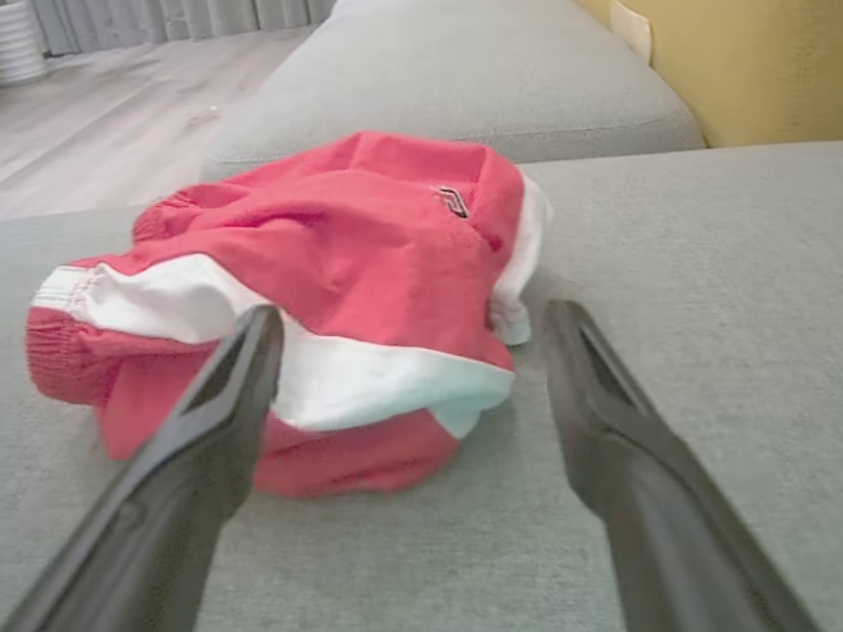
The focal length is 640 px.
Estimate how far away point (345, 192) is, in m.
0.239
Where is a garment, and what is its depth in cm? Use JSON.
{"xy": [375, 235], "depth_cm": 22.3}
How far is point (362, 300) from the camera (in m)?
0.219
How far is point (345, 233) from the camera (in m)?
0.228
